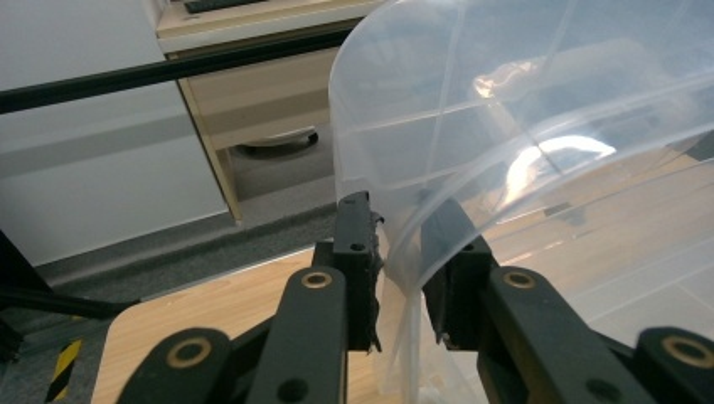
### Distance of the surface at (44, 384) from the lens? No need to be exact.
3 feet

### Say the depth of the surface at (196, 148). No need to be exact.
4 feet

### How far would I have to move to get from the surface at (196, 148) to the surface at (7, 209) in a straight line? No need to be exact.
2 feet

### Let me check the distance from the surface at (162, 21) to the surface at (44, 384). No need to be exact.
4 feet

